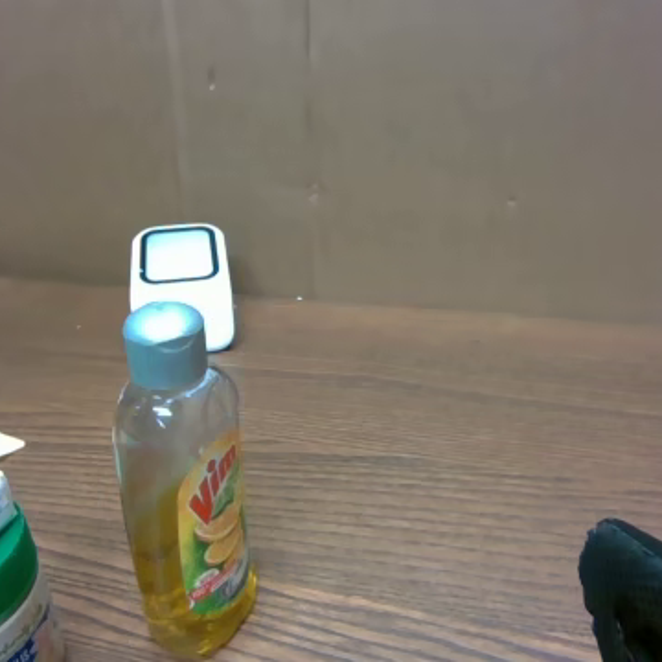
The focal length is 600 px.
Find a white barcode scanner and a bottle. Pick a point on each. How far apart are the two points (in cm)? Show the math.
White barcode scanner: pixel (179, 251), depth ≈ 57.1 cm
Bottle: pixel (179, 451), depth ≈ 23.6 cm
Offset across the image ≈ 13.9 cm
Depth offset = 57.1 - 23.6 = 33.5 cm
Straight-line distance = √(offset across the image² + depth offset²) = √(13.9² + 33.5²) = 36.3 cm
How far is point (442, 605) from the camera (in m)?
0.298
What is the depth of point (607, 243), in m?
0.552
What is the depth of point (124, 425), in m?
0.239
